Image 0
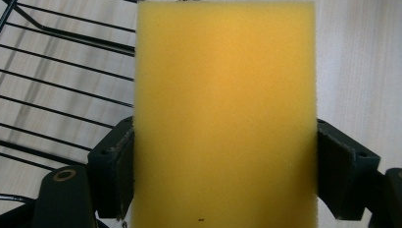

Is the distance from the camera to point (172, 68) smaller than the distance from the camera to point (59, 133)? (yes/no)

yes

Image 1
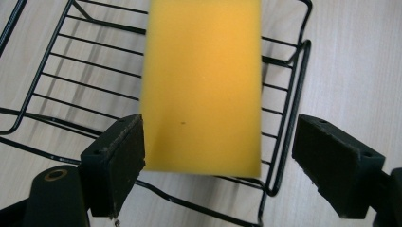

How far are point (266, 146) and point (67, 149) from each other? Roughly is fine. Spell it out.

eighteen centimetres

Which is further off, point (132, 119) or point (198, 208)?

point (198, 208)

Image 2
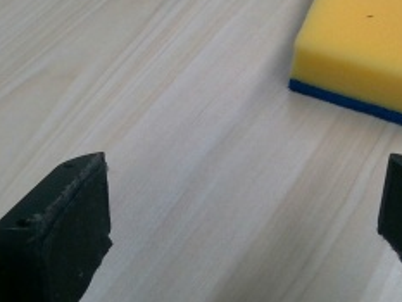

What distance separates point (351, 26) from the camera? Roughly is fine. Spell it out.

sixteen centimetres

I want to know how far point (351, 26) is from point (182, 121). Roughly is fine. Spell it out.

nine centimetres

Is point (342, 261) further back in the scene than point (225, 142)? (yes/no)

no

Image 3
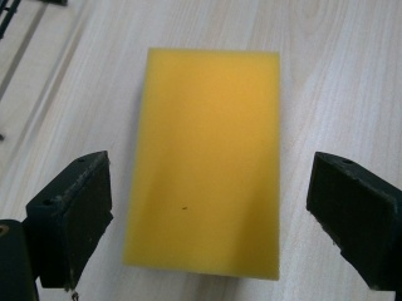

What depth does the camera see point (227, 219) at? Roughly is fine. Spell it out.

twelve centimetres

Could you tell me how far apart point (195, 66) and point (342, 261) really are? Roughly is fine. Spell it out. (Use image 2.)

twelve centimetres

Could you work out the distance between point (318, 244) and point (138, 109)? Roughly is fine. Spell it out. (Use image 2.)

eleven centimetres

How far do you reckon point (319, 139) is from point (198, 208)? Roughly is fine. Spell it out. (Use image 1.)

twelve centimetres

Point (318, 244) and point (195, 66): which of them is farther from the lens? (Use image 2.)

point (195, 66)

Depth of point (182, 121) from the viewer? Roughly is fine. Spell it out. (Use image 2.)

nineteen centimetres

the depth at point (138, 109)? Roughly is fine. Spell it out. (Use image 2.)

twenty centimetres

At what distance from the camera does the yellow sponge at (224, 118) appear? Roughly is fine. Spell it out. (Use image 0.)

eight centimetres

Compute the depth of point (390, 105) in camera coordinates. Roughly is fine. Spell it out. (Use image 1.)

seventeen centimetres

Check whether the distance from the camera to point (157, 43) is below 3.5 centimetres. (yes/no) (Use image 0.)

no

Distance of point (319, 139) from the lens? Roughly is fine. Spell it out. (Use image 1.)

eight centimetres

